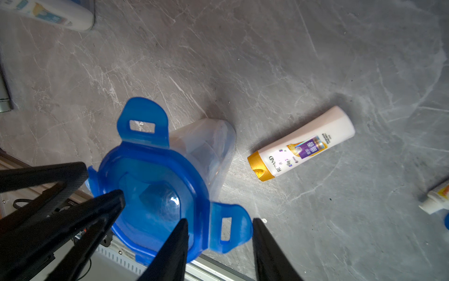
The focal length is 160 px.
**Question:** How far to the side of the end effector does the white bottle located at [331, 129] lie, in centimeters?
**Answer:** right 12.0 centimeters

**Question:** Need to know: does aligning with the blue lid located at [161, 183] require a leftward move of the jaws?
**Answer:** yes

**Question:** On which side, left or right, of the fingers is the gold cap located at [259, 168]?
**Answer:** right

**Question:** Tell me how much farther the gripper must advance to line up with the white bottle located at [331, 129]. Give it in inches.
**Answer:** roughly 3.7 inches

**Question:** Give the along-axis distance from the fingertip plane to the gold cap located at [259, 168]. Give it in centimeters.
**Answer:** roughly 10.6 centimeters

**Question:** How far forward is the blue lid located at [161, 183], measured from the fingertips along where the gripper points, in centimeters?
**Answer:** roughly 1.1 centimeters

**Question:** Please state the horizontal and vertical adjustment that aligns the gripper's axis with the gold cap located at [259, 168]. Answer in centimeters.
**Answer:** right 5.1 centimeters, down 3.9 centimeters

